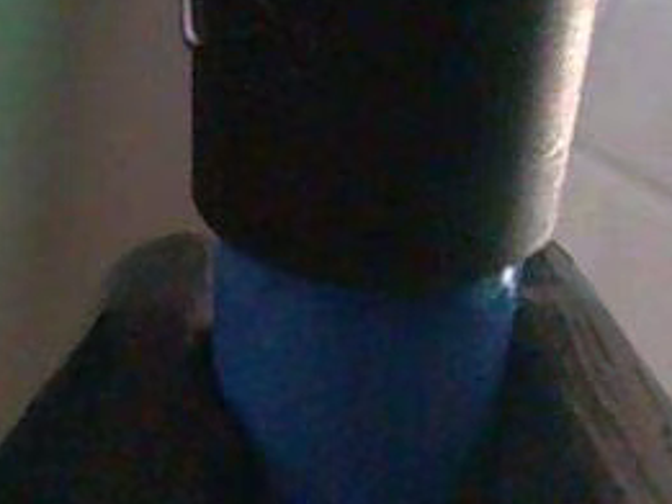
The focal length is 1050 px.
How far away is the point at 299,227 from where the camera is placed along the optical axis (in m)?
0.062

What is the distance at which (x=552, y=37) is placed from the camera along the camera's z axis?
6.1cm

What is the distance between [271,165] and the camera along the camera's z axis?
0.061m

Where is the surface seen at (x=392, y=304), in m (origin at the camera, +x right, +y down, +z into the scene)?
(0.003, 0.003, 0.065)

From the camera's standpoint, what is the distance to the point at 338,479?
0.071m

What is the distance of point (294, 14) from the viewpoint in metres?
0.058

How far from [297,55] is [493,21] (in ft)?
0.036

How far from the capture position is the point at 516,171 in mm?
63

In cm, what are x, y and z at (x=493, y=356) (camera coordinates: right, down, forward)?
(1.0, 0.7, 7.0)

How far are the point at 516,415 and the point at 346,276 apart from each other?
1.8 cm

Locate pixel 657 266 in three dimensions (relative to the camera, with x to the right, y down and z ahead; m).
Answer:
(0.163, 0.006, 0.553)

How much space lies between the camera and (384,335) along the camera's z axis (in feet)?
0.216

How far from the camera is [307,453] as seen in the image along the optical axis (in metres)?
0.071

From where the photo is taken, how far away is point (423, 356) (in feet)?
0.219

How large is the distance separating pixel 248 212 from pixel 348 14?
0.014 metres
